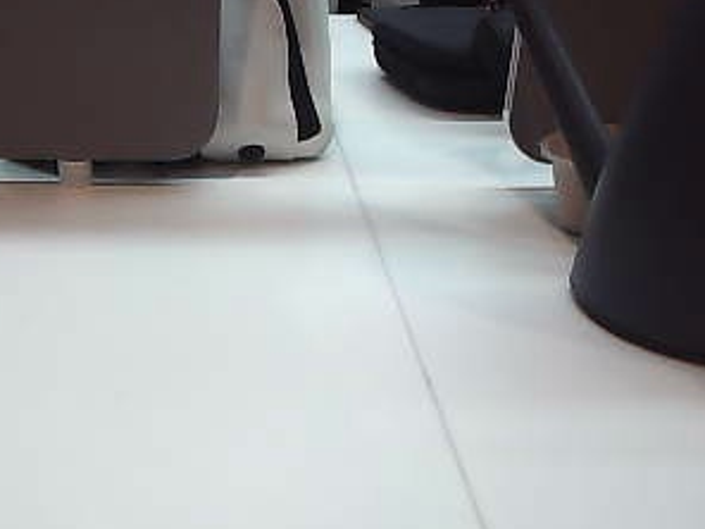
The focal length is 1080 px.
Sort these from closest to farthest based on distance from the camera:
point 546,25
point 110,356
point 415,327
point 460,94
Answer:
point 110,356
point 415,327
point 546,25
point 460,94

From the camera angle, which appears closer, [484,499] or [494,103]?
[484,499]

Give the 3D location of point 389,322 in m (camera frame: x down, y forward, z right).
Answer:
(0.030, 0.570, 0.019)

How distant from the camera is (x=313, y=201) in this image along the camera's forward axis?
0.745 meters

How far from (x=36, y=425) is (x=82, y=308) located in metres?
0.122

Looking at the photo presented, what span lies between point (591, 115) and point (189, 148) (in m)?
0.264

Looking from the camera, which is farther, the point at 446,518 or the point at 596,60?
the point at 596,60

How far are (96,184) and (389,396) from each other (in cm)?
34.5

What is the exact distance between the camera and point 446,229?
0.708 metres

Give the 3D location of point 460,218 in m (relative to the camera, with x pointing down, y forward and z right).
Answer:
(-0.030, 0.730, 0.070)

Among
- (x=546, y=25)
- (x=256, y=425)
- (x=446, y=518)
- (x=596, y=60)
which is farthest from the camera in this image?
(x=596, y=60)

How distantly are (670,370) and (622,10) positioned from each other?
272mm

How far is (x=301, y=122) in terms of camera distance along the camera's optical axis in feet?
2.656

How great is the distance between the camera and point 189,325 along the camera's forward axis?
0.550 metres

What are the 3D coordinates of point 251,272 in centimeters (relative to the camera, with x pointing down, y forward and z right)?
(0.4, 62.1, -5.8)

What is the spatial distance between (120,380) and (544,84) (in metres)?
0.321

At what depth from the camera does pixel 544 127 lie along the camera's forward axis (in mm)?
742

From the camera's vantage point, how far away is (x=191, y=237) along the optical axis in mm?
669

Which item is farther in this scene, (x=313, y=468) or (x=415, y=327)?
(x=415, y=327)

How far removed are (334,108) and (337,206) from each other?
26.4 cm

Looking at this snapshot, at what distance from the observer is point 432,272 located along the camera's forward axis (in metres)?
0.638

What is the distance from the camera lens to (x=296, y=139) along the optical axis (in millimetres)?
812

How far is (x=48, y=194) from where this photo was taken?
2.398 ft
